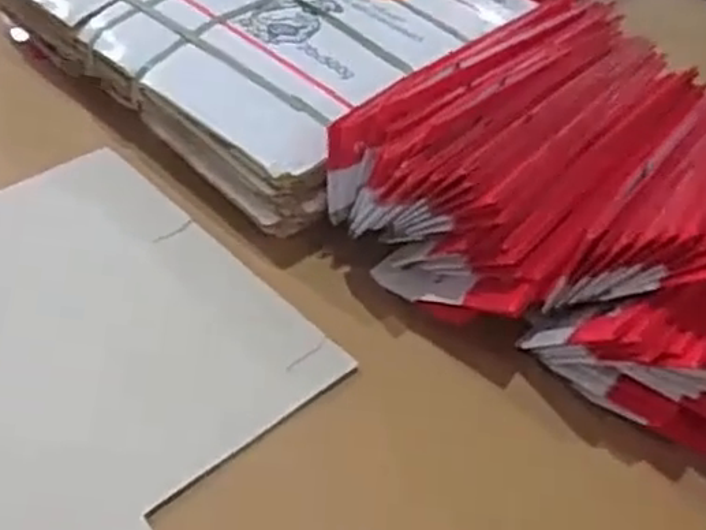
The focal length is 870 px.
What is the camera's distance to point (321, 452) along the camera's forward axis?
24.80 inches

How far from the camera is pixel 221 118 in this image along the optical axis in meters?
0.795

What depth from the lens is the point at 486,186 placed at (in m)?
0.665

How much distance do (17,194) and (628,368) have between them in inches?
21.20

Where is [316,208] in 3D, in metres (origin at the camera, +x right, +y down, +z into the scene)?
(-0.034, -0.053, 0.765)

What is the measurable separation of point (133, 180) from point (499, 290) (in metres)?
0.355

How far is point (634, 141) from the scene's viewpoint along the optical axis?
75.1cm

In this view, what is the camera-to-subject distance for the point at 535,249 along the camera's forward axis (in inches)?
26.81

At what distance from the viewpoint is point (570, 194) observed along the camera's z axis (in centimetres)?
68.8

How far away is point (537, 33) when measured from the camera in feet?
2.761

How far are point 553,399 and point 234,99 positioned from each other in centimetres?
37.7

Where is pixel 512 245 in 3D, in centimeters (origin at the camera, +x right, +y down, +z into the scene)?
(11.8, -1.9, 67.6)

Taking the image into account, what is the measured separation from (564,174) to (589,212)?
0.122 ft

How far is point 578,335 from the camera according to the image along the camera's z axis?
67.0 centimetres

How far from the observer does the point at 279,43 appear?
33.15 inches

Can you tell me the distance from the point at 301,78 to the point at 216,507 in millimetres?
396

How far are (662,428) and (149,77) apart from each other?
531mm

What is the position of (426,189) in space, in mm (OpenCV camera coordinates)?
(55, -62, 679)
